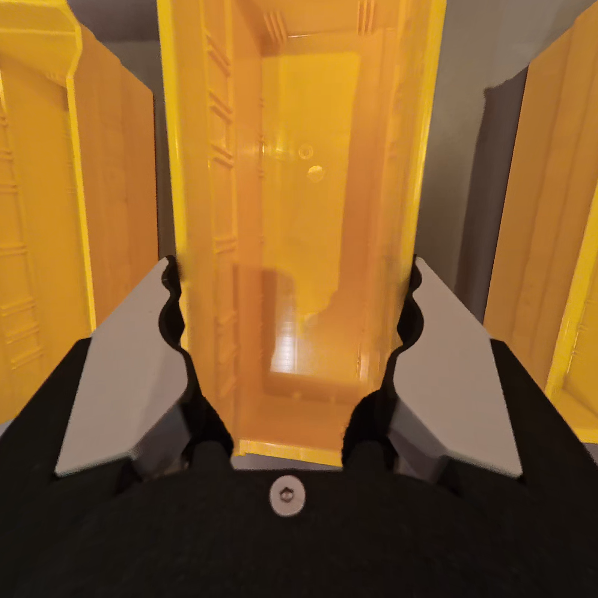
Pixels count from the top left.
Query: Find the real distance, not the image one, between point (562, 222) and point (338, 173). Report lengths in cm. Tell me briefly.
Result: They're about 13.6 centimetres apart.
Query: What's the distance to point (12, 6) from the camera position in cm? Tell me briefly.
Result: 14.6 centimetres or so.
Query: Find the depth of point (543, 543). Report lengths in cm. Tell me briefly.
Result: Depth: 5.1 centimetres.
Query: How far does point (220, 430) sit from point (177, 439) in cm? Tell me briefly.
Result: My estimate is 11.7 centimetres.
